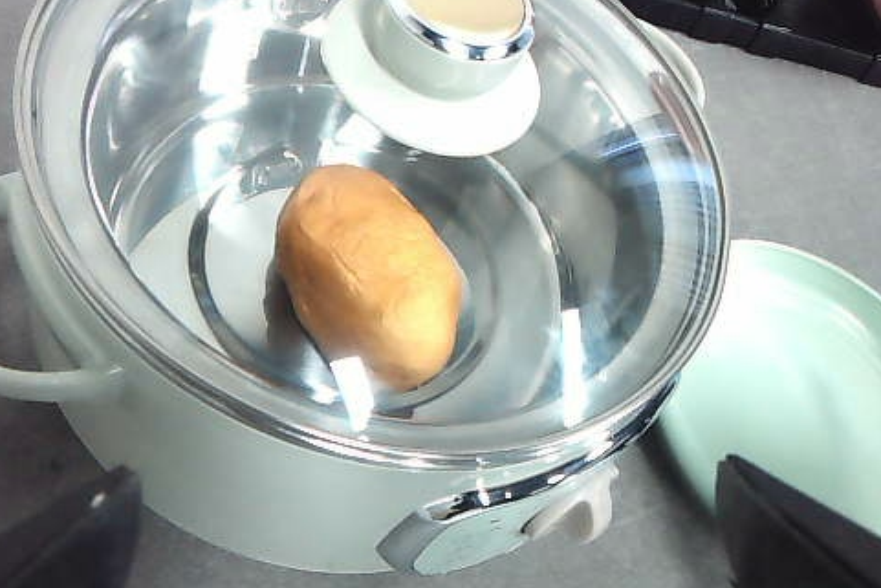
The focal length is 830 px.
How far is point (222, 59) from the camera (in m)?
0.34
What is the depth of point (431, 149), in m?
0.24
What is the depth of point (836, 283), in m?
0.50
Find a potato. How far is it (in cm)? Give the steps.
Location: (367, 266)
Edges: (298, 183), (437, 372)
Size in pixels = sqrt((437 - 298)^2 + (372 - 183)^2) = 235 px
Physical size ≈ 8.7 cm
Distance = focal length * physical size / size in pixels = 830 * 8.7 / 235 = 30.7 cm
